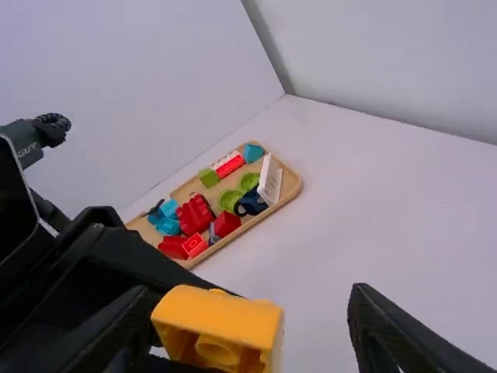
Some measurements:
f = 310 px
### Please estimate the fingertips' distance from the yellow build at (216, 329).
2.4 cm

